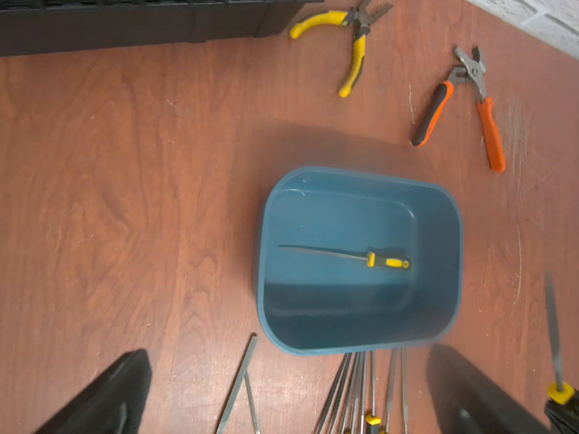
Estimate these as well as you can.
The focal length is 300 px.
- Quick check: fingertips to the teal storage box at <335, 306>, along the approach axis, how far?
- 19.8 centimeters
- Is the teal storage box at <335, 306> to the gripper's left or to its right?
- Right
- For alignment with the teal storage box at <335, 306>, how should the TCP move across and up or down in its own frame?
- 5.2 centimeters right, 19.1 centimeters down
